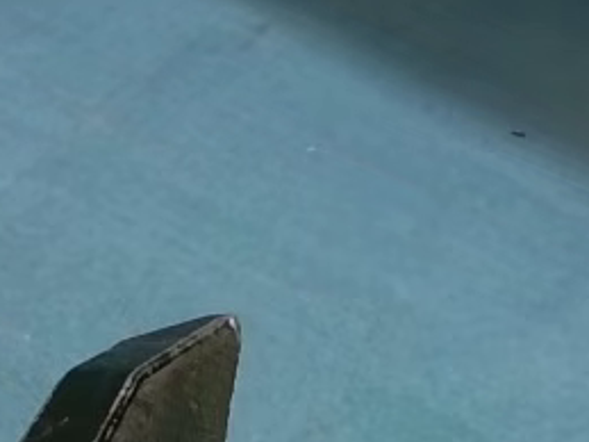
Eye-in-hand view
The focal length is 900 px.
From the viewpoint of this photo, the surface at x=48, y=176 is 11 in away.
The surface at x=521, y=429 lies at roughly 10 in from the camera.
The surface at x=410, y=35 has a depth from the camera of 16 in.
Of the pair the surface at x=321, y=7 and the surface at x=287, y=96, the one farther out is the surface at x=321, y=7.
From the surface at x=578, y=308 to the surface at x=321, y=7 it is 7 in.
